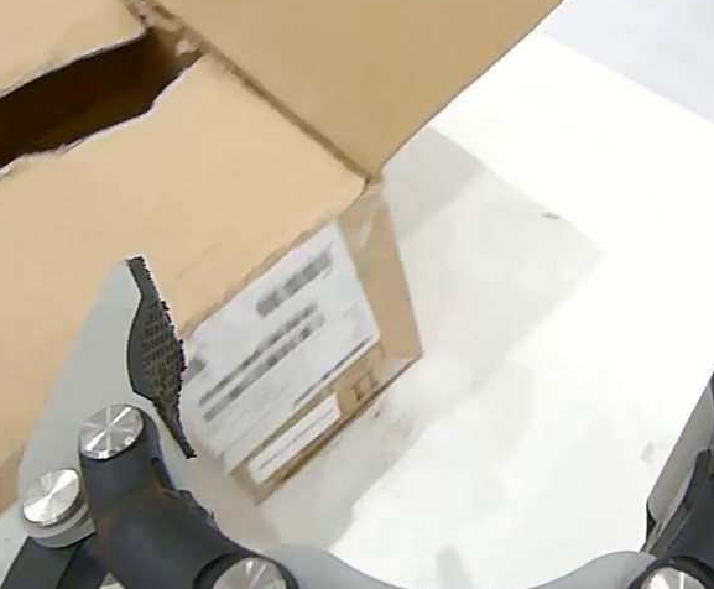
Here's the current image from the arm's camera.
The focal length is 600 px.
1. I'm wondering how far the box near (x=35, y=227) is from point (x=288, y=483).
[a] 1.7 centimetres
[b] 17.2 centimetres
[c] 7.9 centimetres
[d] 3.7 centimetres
b
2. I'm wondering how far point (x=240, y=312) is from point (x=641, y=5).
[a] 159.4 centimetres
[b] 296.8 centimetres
a
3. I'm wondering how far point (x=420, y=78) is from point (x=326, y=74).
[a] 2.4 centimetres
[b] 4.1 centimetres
b
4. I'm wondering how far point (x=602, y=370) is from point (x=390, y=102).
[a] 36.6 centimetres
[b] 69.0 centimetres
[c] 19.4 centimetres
c
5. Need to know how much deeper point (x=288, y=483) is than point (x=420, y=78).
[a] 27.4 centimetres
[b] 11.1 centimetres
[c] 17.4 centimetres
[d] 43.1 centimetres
b
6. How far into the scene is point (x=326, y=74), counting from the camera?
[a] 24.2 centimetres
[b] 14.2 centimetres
a
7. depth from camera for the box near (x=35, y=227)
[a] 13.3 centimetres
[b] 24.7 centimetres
b
